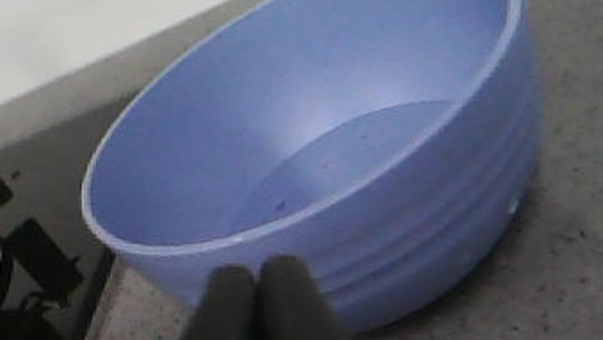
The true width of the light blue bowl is 12.1 centimetres.
